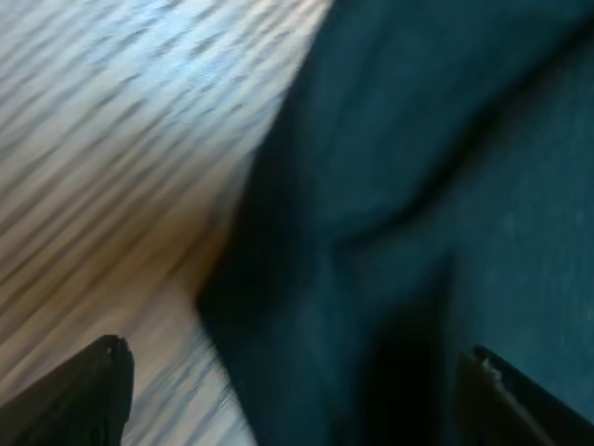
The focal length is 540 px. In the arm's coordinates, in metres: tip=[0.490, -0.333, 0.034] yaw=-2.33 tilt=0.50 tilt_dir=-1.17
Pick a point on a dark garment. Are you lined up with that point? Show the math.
Dark garment: at (536, 188)
Going straight down, the gripper lands at: (265, 322)
Error right in the picture ≈ 0.069 m
Error up in the picture ≈ 0.031 m
Picture right, in the arm's axes = (cos(yaw), sin(yaw)) = (cos(-2.33), sin(-2.33)) = (-0.688, -0.725)
Picture up, in the arm's axes = (-sin(yaw), cos(yaw)) = (0.725, -0.688)
Move = error right × picture right + error up × picture up = 0.069 × (-0.688, -0.725) + 0.031 × (0.725, -0.688) = (-0.025, -0.071) m
New position = tip + move = (0.490, -0.333) + (-0.025, -0.071) = (0.465, -0.404) m
Distance to move = √((-0.025)² + (-0.071)²) = 0.075 m
Lined up (within 0.02 m)? 0.075 ≥ 0.02, so no
